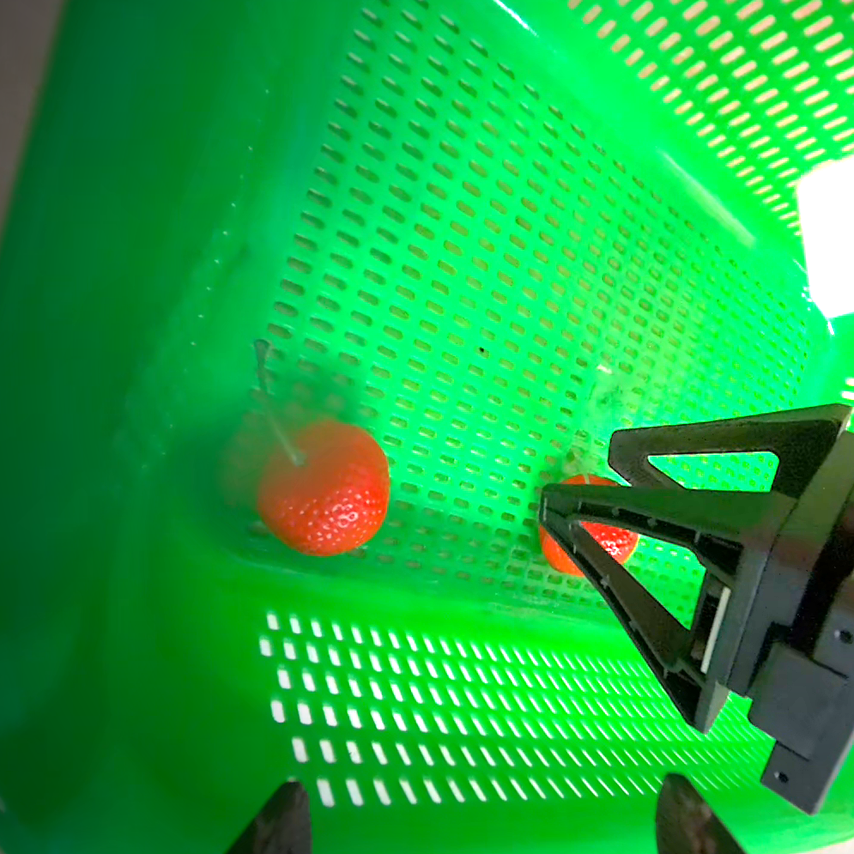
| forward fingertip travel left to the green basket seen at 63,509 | 1.4 cm |
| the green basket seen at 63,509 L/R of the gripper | Left |
